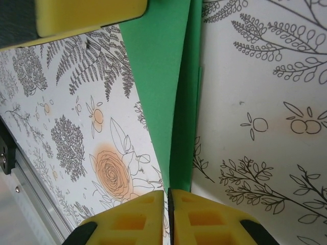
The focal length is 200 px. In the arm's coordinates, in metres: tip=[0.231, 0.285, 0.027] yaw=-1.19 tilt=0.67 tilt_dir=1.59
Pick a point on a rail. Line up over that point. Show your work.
Rail: at (30, 188)
Where the gripper would land: (183, 185)
Gap right in the image ≈ -0.244 m
Gap up in the image ≈ -0.088 m
Image right, in the arm's axes = (cos(yaw), sin(yaw)) = (cos(-1.19), sin(-1.19)) = (0.372, -0.928)
Image up, in the arm's axes = (-sin(yaw), cos(yaw)) = (0.928, 0.372)
Move = gap right · image right + gap up · image up = -0.244 · (0.372, -0.928) + (-0.088) · (0.928, 0.372) = (-0.172, 0.194) m
Goal = tip + move = (0.231, 0.285) + (-0.172, 0.194) = (0.059, 0.479) m
Distance to move = √((-0.172)² + 0.194²) = 0.259 m
Lined up to begin with (within 0.02 m)? 0.259 ≥ 0.02, so no
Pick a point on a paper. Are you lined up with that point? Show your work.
Paper: at (158, 76)
Where the gripper would land: (183, 185)
Gap right in the image ≈ -0.012 m
Gap up in the image ≈ 0.056 m
Image right, in the arm's axes = (cos(yaw), sin(yaw)) = (cos(-1.19), sin(-1.19)) = (0.372, -0.928)
Image up, in the arm's axes = (-sin(yaw), cos(yaw)) = (0.928, 0.372)
Move = gap right · image right + gap up · image up = -0.012 · (0.372, -0.928) + 0.056 · (0.928, 0.372) = (0.048, 0.032) m
Goal = tip + move = (0.231, 0.285) + (0.048, 0.032) = (0.279, 0.317) m
Distance to move = √(0.048² + 0.032²) = 0.058 m
Lined up (within 0.02 m)? 0.058 ≥ 0.02, so no
